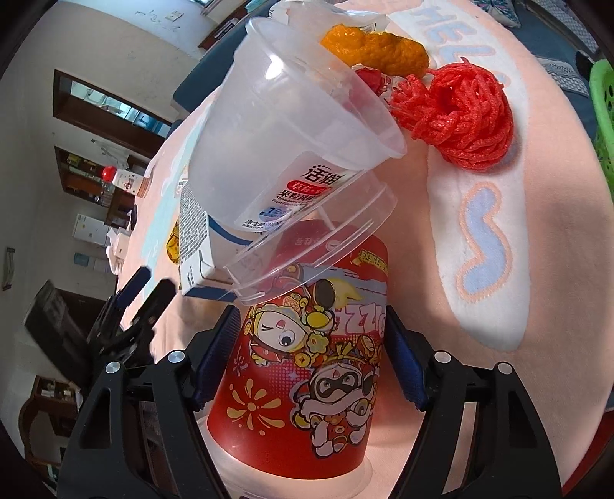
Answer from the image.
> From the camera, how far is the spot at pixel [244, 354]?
8.6 centimeters
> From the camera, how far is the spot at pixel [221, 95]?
6.5 centimeters
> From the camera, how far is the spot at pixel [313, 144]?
6.1 centimeters
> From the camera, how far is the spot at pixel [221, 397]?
7.8 centimeters
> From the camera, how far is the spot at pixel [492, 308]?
9.4 centimeters
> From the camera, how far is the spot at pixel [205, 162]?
8.4 centimeters
